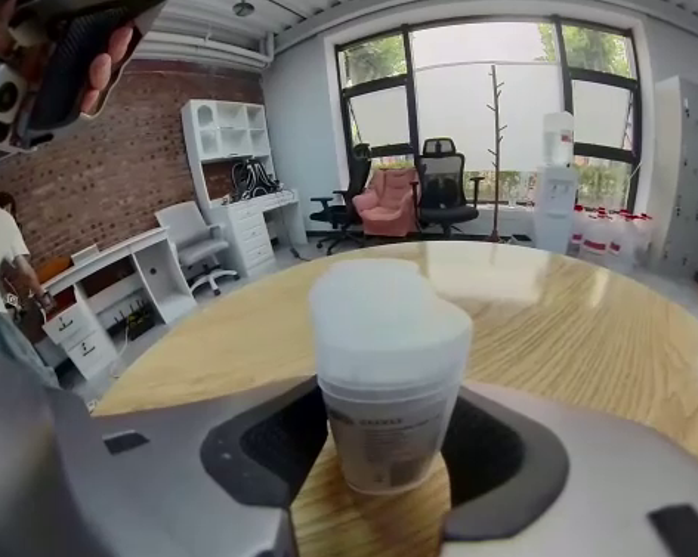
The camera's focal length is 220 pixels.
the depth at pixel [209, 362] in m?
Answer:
0.19 m.
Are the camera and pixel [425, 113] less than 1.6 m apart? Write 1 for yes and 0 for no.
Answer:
0
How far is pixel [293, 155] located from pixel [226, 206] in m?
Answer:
1.37 m.
